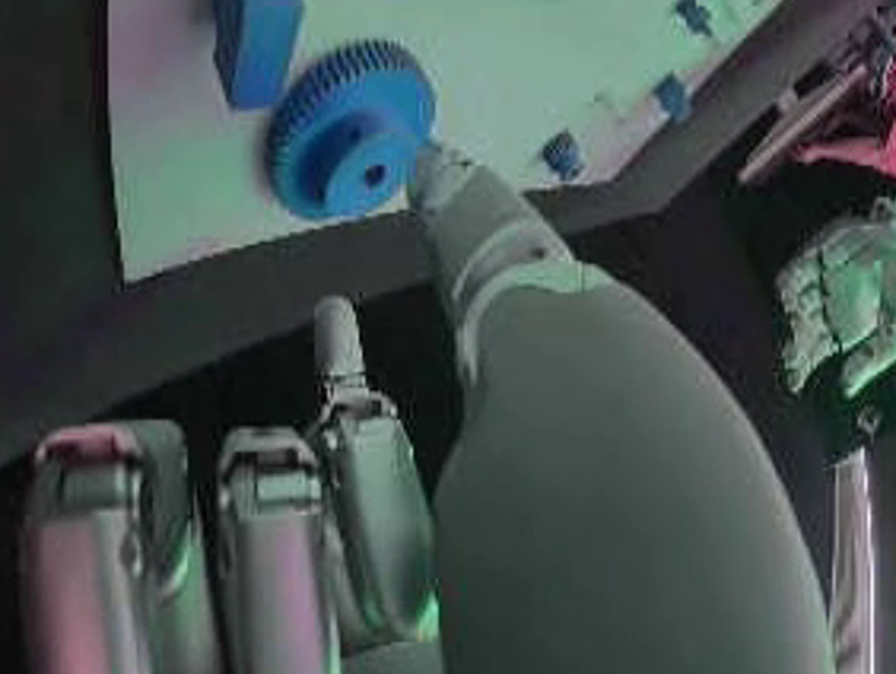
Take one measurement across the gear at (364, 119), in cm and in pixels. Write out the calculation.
True span ≈ 5.7 cm
Edges: (280, 204), (417, 67)
Apparent span = √((417 − 280)² + (204 − 67)²) = 194 px
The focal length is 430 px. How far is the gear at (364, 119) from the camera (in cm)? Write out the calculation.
Distance from the camera = focal length × true span / apparent span = 430 × 5.7 / 194 = 12.6 cm
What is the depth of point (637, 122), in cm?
29.3
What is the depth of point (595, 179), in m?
0.357
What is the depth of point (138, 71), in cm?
7.4
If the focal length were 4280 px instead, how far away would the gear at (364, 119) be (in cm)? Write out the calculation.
Distance from the camera = focal length × true span / apparent span = 4280 × 5.7 / 194 = 125.8 cm
